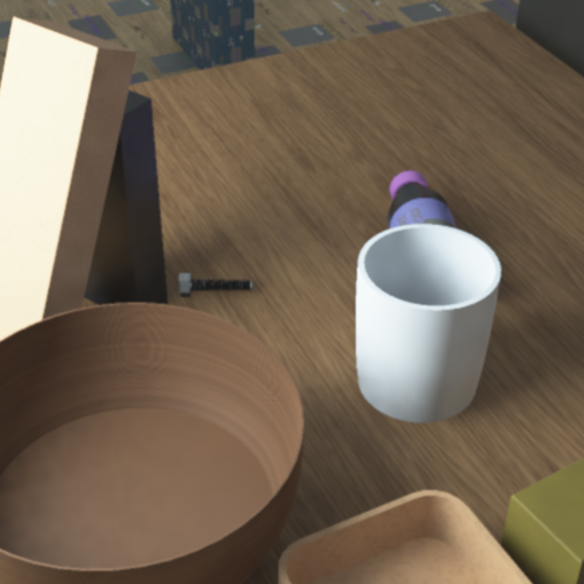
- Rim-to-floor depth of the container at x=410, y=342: 0.094 m
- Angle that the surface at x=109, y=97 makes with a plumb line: 0 degrees
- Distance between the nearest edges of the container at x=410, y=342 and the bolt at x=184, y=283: 0.104 m
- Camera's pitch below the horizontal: 38 degrees
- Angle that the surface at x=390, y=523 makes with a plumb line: 0 degrees
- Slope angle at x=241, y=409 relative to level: 69 degrees
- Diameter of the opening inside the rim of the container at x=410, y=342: 0.081 m
